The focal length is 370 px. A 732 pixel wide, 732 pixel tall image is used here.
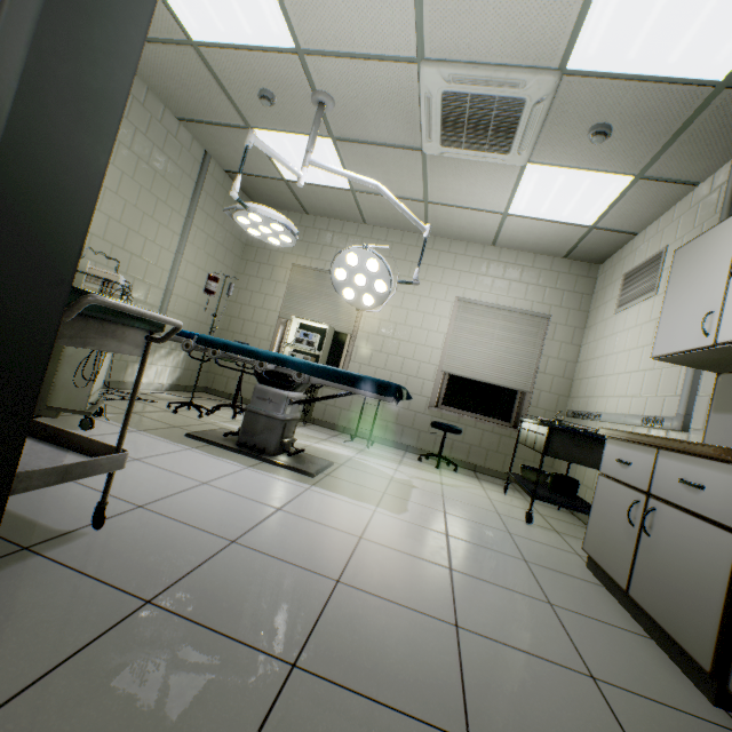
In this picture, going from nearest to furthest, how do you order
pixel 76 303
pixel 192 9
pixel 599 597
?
pixel 76 303
pixel 599 597
pixel 192 9

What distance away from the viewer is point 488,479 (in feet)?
16.0

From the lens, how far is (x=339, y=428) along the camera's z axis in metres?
5.65

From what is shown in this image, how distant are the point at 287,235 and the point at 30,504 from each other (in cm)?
272

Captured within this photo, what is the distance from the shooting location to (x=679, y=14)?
206 centimetres

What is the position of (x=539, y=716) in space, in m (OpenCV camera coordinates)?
(0.52, 1.05, 1.10)

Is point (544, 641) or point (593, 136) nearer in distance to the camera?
point (544, 641)

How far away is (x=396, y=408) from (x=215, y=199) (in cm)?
405

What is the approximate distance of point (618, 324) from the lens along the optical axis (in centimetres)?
418

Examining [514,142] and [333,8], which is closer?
[333,8]

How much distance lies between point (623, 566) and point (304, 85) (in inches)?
171

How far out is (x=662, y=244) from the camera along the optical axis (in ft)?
11.9

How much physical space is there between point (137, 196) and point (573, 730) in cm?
530

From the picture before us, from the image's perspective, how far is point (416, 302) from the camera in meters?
5.64

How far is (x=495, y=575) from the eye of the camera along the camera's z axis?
1.99 meters

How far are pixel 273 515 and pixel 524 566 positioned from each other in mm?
1536

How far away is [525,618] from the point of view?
5.37 ft

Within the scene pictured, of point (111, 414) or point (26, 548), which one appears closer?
point (26, 548)

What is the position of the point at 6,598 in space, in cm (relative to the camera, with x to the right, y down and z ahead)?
(-101, 65, 102)

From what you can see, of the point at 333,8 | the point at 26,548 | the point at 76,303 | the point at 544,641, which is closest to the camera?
the point at 76,303

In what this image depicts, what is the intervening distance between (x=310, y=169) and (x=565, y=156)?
2.92 metres

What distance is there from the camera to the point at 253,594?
1317 millimetres

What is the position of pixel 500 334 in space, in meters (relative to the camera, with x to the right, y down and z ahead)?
(1.96, -0.46, 5.33)
